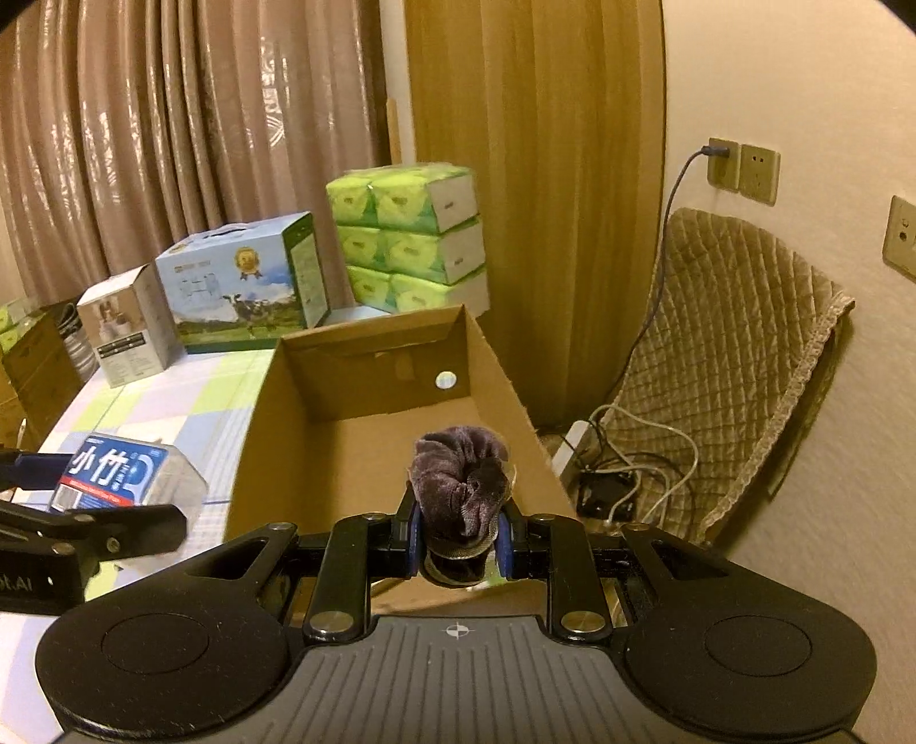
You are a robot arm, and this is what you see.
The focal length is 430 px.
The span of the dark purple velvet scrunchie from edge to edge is 28 mm.
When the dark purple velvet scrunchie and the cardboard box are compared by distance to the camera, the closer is the dark purple velvet scrunchie.
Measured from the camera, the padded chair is 560 mm away.
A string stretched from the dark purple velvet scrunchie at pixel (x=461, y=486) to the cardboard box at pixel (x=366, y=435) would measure 397 mm.
